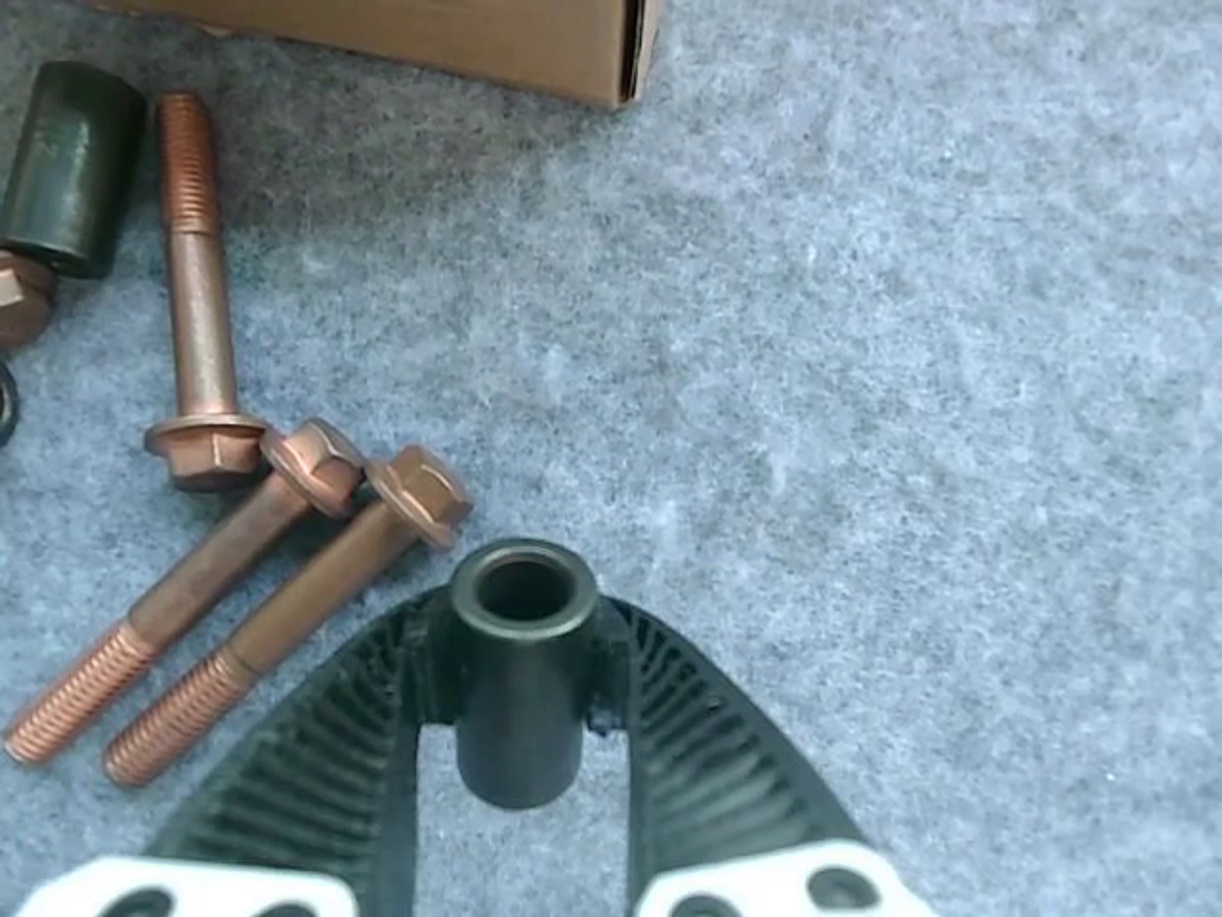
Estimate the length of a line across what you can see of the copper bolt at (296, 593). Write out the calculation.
Physical span ≈ 6.9 cm
Opposite edges: (124, 730), (449, 473)
Span in the image = √((449 − 124)² + (730 − 473)²) = 414 px
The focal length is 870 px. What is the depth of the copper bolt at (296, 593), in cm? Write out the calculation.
Depth = focal length × physical span / span in the image = 870 × 6.9 / 414 = 14.5 cm
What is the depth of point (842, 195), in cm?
16.3
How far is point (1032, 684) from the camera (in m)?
0.15
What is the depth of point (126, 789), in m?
0.15
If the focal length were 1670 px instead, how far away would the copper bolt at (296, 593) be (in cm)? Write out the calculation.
Depth = focal length × physical span / span in the image = 1670 × 6.9 / 414 = 27.8 cm
